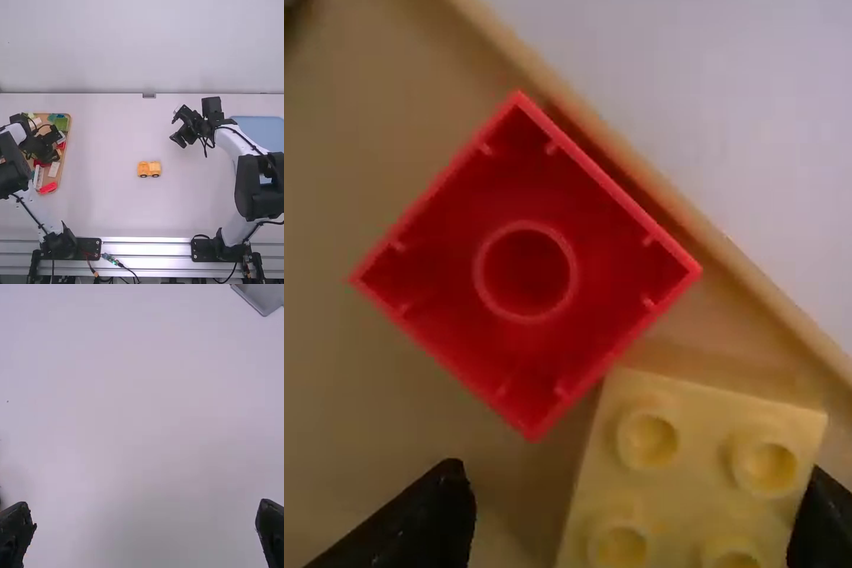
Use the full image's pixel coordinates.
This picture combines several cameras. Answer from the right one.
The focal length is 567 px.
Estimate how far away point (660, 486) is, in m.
0.075
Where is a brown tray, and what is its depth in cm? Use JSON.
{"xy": [322, 369], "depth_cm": 9.6}
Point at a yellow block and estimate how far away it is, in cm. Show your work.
Position in the image: (692, 499)
Edges: (579, 478), (789, 533)
Span in the image = √((789 − 579)² + (533 − 478)²) = 217 px
True span ≈ 3.0 cm
Depth = focal length × true span / span in the image = 567 × 3.0 / 217 = 7.8 cm
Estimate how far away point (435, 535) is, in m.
0.077
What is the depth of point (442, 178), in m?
0.069
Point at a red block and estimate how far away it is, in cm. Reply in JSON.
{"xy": [525, 270], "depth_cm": 7.7}
